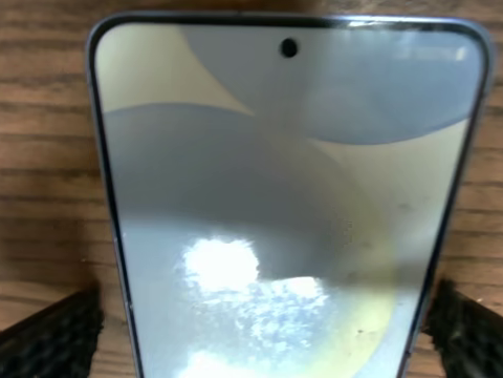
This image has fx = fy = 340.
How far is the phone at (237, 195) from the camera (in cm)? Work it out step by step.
Physical size ~ 8.4 cm
Edges: (107, 195), (454, 195)
Apparent size = 454 - 107 = 347 px
Depth = focal length * physical size / apparent size = 340 * 8.4 / 347 = 8.2 cm
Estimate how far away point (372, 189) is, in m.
0.081
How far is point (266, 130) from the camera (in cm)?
7.6
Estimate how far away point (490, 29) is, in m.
0.067
